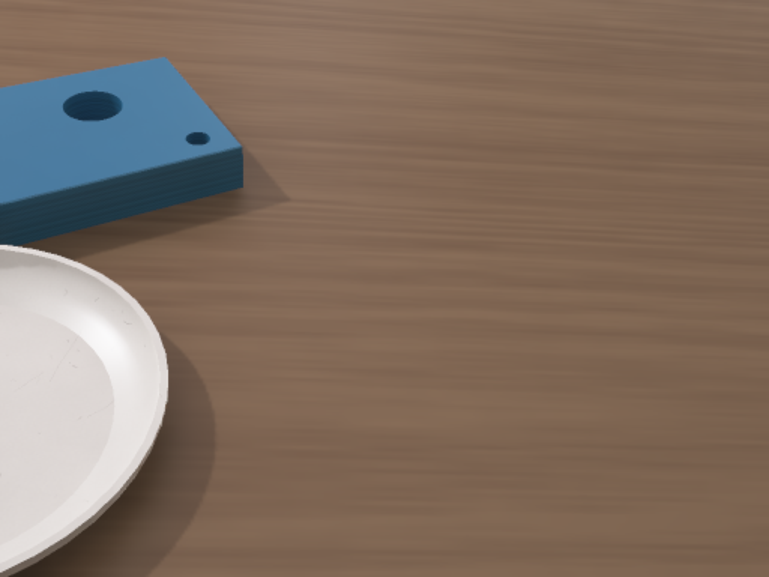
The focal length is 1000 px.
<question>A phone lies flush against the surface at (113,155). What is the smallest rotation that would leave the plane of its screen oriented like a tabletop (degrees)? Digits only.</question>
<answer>0</answer>
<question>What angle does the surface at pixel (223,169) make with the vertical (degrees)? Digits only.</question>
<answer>0</answer>
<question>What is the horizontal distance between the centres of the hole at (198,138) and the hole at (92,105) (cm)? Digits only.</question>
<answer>4.6</answer>
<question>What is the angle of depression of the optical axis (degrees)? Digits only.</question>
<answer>40</answer>
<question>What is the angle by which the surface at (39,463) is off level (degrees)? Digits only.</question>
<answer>0</answer>
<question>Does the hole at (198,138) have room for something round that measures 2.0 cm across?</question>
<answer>No.</answer>
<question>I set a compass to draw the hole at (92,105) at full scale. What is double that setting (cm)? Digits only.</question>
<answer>2.2</answer>
